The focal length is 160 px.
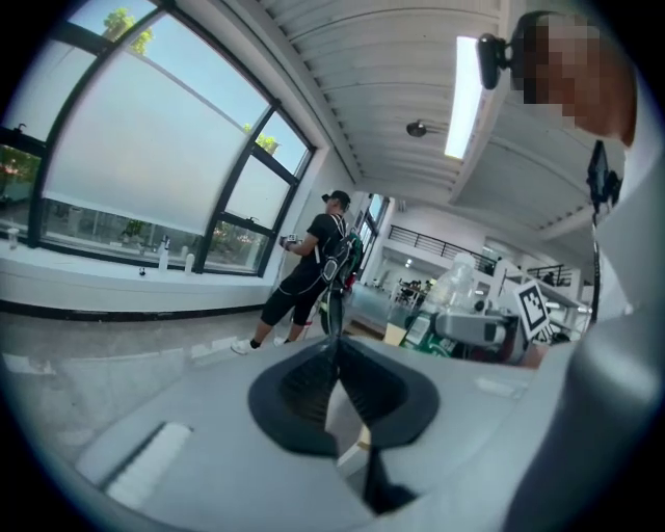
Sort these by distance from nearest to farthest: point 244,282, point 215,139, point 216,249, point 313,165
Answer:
1. point 215,139
2. point 216,249
3. point 244,282
4. point 313,165

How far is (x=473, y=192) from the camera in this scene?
1.854 m

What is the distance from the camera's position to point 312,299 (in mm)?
1328

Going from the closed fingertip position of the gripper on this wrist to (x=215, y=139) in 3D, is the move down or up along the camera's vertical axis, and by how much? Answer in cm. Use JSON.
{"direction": "up", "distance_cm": 119.8}

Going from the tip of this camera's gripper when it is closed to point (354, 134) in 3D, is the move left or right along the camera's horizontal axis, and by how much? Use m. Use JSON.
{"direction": "right", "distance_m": 0.287}

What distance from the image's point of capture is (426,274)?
4282 mm

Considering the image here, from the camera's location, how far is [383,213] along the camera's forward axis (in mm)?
4506

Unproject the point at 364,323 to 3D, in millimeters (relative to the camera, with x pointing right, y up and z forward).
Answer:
(489, -1029, 2445)

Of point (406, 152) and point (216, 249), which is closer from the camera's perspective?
point (216, 249)

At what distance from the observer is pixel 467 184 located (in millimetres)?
1783

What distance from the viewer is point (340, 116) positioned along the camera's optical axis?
163.0 cm

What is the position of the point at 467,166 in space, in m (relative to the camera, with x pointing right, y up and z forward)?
(1.583, 1.129, 1.368)

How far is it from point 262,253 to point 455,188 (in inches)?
118.48

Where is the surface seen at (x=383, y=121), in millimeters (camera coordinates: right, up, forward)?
(597, 1691, 1469)

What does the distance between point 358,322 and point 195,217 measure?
2.579m

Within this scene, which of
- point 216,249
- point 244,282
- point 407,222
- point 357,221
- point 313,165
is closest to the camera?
point 216,249

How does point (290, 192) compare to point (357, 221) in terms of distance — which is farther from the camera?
point (357, 221)

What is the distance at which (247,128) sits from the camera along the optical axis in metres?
1.234

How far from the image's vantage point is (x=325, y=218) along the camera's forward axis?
116.1cm

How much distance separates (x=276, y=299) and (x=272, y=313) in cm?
11.8

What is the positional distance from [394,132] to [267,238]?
2.199 meters

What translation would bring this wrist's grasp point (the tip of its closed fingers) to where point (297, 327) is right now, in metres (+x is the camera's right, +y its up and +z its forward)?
(-0.351, -0.572, 1.271)

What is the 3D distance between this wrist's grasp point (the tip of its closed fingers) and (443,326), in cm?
12.2

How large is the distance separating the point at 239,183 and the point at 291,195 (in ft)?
2.492

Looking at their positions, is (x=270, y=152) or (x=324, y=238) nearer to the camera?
(x=324, y=238)

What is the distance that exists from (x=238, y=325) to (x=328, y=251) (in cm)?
131.7

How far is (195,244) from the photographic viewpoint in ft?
4.180
